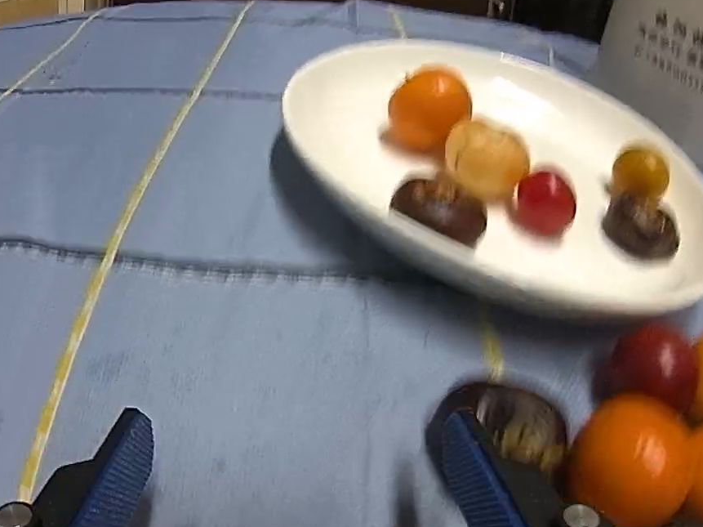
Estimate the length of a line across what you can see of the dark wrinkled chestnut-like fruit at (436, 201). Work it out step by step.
Physical size: about 3.9 cm
Edge pixels: (402, 184), (486, 226)
Apparent size = sqrt((486 - 402)^2 + (226 - 184)^2) = 94 px
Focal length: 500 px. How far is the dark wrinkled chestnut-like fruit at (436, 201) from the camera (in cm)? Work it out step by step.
Depth = focal length * physical size / apparent size = 500 * 3.9 / 94 = 20.7 cm
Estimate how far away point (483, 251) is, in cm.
21.3
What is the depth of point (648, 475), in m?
0.110
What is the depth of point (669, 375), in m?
0.139
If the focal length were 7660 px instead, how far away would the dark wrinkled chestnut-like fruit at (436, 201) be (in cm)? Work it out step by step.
Depth = focal length * physical size / apparent size = 7660 * 3.9 / 94 = 317.8 cm
